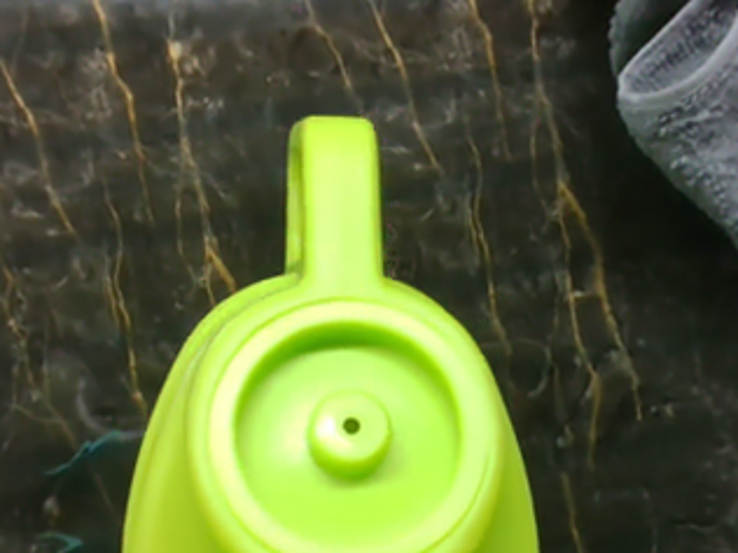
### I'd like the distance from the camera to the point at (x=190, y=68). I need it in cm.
42.4 cm.

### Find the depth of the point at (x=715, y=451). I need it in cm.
43.8 cm.

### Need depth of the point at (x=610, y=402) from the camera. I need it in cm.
43.4 cm.

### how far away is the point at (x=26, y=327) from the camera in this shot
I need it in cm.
41.0 cm.

